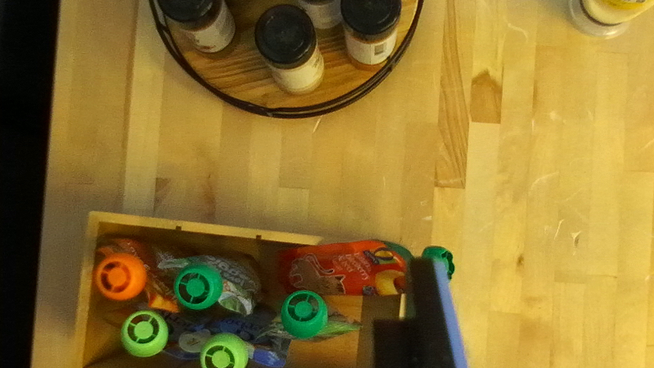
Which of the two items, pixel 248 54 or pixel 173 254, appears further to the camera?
pixel 248 54

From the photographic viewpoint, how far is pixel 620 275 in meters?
0.65

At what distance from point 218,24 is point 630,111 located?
14.61 inches

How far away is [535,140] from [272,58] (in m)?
0.26

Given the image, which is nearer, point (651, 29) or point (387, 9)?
point (387, 9)

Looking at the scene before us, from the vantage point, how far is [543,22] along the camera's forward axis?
0.68m

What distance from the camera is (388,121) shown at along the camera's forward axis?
67.8cm

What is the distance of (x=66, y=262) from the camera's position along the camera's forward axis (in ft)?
2.23

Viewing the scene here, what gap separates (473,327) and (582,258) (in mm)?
115

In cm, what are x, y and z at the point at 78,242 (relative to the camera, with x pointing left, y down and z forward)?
(22.6, 5.4, 68.2)

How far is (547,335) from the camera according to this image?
0.65 m

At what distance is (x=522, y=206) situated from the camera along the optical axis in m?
0.66

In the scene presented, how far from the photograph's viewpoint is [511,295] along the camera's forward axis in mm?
657

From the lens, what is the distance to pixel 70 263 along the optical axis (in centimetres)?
68.1

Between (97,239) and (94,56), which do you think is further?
(94,56)

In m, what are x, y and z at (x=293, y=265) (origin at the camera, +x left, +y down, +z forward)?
(0.027, 0.068, 0.608)

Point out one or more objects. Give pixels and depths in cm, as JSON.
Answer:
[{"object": "round rack", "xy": [273, 109], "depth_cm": 65.7}, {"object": "red pouch", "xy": [344, 264], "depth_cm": 58.3}]

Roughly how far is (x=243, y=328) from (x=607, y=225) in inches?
13.41
